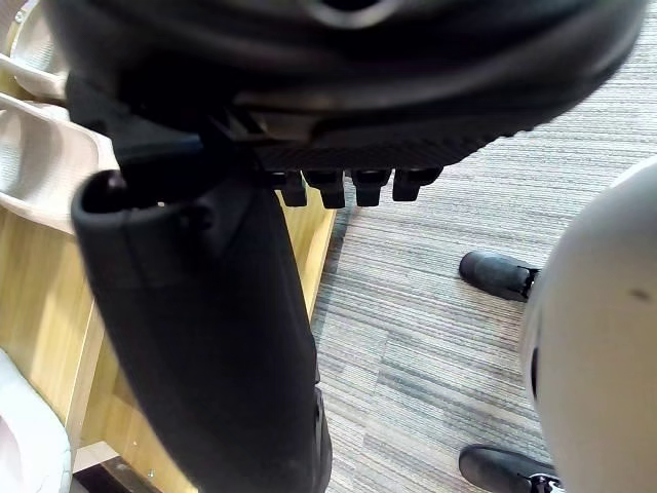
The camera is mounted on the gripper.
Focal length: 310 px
<question>What's the distance from my viewpoint to the surface at <153, 477>? Answer in inches.</question>
<answer>15.7 inches</answer>
<question>Give the depth of the surface at <366, 350> relative to the camera. Answer in inches.</question>
<answer>23.8 inches</answer>
<question>Find the distance between the surface at <51, 154> and the camera. Answer in inches.</question>
<answer>9.4 inches</answer>
<question>checking depth order, the surface at <396, 280> or the surface at <25, 440> nearer the camera?</question>
<answer>the surface at <25, 440></answer>
<question>How far off is the surface at <387, 403> from the surface at <51, 154>? Answer in inches.</question>
<answer>23.1 inches</answer>
